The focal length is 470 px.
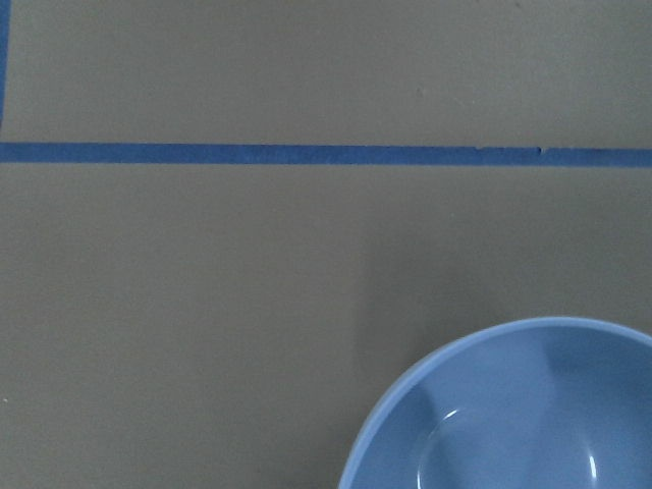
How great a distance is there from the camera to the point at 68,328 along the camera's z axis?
23.3cm

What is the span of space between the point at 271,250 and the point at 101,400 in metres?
0.111

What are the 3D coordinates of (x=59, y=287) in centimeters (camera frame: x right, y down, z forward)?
(-13.2, 2.0, 23.5)

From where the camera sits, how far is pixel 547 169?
0.254 meters

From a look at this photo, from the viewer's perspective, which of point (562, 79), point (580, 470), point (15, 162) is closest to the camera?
point (580, 470)

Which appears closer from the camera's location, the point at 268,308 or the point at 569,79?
the point at 268,308

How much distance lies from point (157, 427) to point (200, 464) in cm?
2.7

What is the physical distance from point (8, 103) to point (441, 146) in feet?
0.738

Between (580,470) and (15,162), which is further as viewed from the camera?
(15,162)

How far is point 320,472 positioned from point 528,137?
0.671 feet

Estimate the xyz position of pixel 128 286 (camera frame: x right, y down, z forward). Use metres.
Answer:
(-0.099, 0.020, 0.237)

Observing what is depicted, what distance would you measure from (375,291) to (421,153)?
0.077 m

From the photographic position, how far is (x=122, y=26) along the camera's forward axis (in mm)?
249

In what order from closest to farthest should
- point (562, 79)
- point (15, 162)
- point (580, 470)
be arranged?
point (580, 470) < point (15, 162) < point (562, 79)

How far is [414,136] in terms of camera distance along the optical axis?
0.251m

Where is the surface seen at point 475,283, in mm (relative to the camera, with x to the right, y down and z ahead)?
(78, 19, 246)

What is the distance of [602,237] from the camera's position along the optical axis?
25.3 cm

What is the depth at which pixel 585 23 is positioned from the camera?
0.871ft

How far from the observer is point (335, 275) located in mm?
242

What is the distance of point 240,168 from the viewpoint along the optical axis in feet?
0.802

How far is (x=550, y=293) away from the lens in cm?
24.7

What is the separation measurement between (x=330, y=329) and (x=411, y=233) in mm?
65
